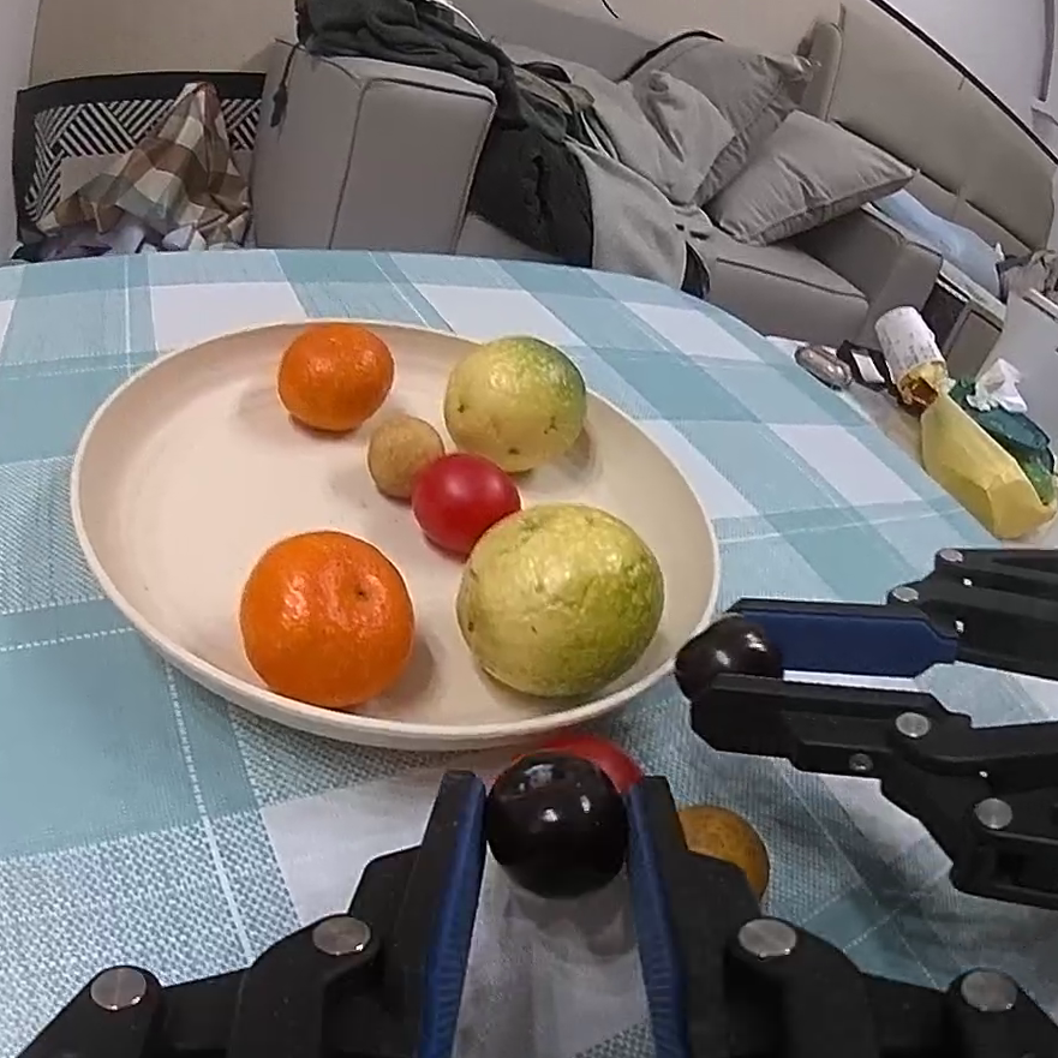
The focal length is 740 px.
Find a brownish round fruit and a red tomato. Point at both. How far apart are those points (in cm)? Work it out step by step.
Brownish round fruit: pixel (404, 444), depth: about 21.9 cm
Red tomato: pixel (464, 492), depth: about 20.8 cm
Offset in the image plane: about 2.6 cm
Depth offset = 21.9 - 20.8 = 1.1 cm
Total distance = sqrt(offset in the image plane^2 + depth offset^2) = sqrt(2.6^2 + 1.1^2) = 2.8 cm
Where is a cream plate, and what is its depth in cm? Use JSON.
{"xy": [197, 471], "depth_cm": 21.4}
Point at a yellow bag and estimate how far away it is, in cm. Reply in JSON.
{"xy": [970, 466], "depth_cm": 59.7}
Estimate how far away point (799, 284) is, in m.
1.250
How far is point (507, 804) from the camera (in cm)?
11.6
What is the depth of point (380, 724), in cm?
14.2
